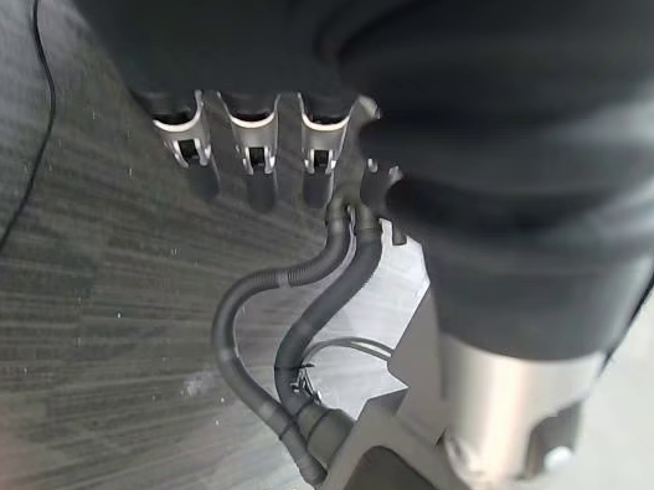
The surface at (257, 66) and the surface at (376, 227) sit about 53.6 centimeters from each other.
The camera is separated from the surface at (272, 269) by 66.2 centimeters.
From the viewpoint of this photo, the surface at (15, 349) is 63.0 centimeters away.
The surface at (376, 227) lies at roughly 60.4 centimeters from the camera.
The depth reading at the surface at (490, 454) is 8.5 centimeters.
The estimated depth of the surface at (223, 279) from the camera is 92.2 centimeters.
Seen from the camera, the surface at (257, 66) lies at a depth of 7.4 centimeters.
